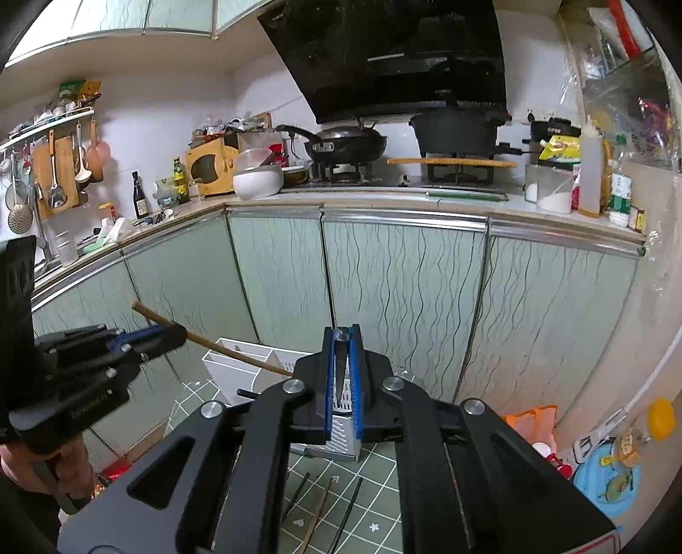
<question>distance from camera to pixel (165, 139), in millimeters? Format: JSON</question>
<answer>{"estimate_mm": 1073}</answer>
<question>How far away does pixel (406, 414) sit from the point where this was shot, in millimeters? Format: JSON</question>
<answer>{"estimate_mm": 66}</answer>
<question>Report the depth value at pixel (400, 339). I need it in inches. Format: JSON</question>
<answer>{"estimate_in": 30.1}</answer>
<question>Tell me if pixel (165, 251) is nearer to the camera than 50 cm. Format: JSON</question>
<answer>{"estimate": false}</answer>
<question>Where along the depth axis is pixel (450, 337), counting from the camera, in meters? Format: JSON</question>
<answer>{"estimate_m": 0.669}</answer>
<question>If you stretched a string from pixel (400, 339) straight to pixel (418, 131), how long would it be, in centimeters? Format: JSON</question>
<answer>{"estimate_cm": 68.1}</answer>
